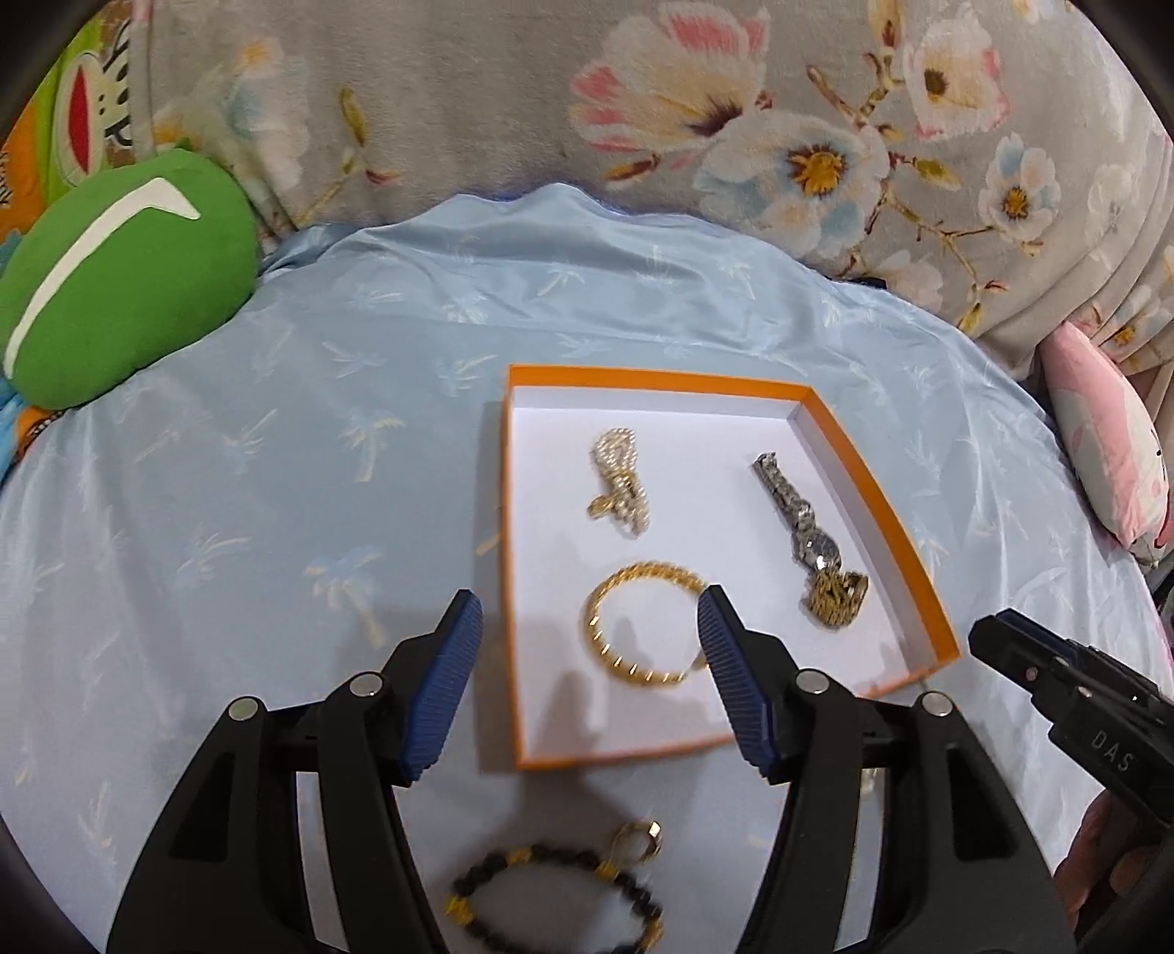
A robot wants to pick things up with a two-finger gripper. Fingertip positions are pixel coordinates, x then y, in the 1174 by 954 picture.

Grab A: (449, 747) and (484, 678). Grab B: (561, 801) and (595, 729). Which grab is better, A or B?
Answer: B

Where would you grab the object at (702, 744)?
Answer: [[484, 779], [573, 721]]

